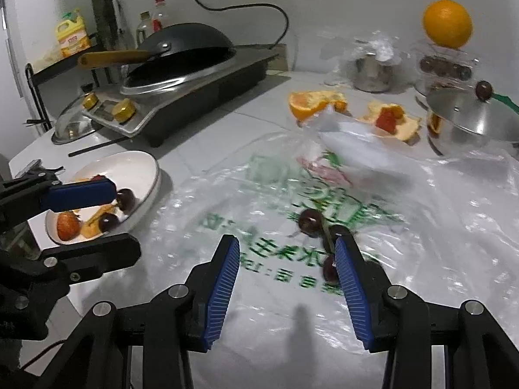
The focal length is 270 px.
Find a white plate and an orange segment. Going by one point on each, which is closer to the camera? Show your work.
White plate: pixel (130, 169), depth ≈ 34.7 cm
Orange segment: pixel (304, 104), depth ≈ 40.0 cm
Compare the depths: 34.7 < 40.0
Closer: white plate
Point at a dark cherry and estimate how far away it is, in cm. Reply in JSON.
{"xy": [108, 220], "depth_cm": 24.4}
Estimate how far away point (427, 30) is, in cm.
38.2
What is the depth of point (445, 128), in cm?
30.6
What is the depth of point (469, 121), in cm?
28.4
